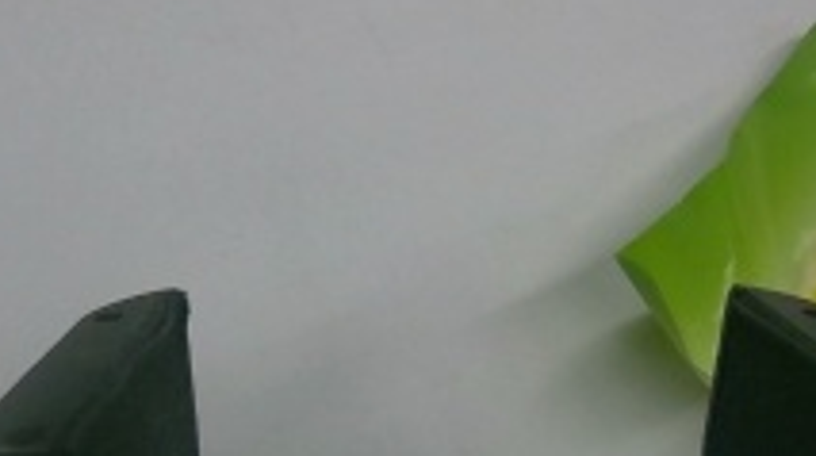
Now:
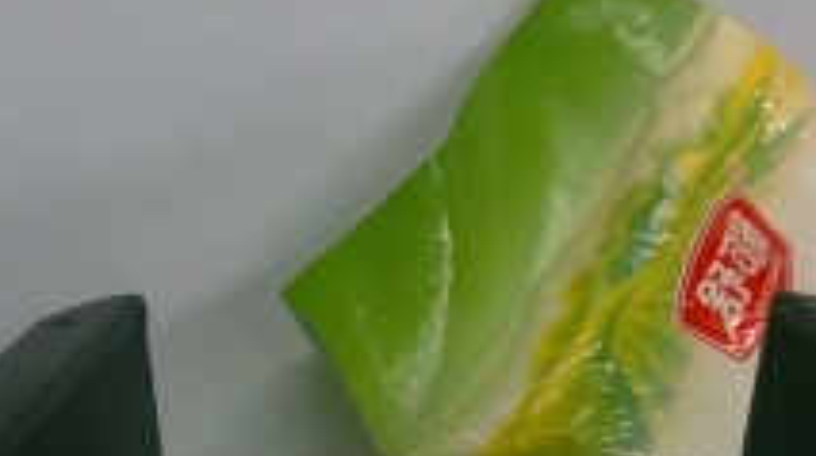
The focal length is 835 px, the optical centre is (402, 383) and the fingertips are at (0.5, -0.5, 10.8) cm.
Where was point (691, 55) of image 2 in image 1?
out of view
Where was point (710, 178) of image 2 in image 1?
out of view
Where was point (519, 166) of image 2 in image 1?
[777, 182]
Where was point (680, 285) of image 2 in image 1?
out of view
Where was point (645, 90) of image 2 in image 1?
out of view
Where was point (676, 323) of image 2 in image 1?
out of view
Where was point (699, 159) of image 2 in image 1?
out of view
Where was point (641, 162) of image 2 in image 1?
out of view
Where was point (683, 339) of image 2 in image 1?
out of view
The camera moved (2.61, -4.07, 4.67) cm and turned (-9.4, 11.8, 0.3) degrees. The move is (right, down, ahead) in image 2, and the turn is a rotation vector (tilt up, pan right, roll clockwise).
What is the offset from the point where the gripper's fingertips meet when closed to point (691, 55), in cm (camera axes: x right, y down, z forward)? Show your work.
Match in image 1: out of view, so can't triangulate
Depth ≈ 17.9 cm
Right of the camera = (x − centre x) × depth / focal length = (691 − 402) × 17.9 / 835 = 6.2 cm
Down from the camera = (y − centre y) × depth / focal length = (55 − 383) × 17.9 / 835 = -7.0 cm
Offset = (right, down, depth) − fingertips = (6.2, -7.0, 17.9) − (0.5, -0.5, 10.8) = (5.7, -6.5, 7.1) cm
Between the fingers? no
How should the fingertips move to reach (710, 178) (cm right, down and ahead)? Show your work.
Match in image 1: out of view, so can't triangulate
Depth ≈ 16.9 cm
Right of the camera = (x − centre x) × depth / focal length = (710 − 402) × 16.9 / 835 = 6.2 cm
Down from the camera = (y − centre y) × depth / focal length = (178 − 383) × 16.9 / 835 = -4.1 cm
Offset = (right, down, depth) − fingertips = (6.2, -4.1, 16.9) − (0.5, -0.5, 10.8) = (5.7, -3.6, 6.1) cm
Between the fingers? no
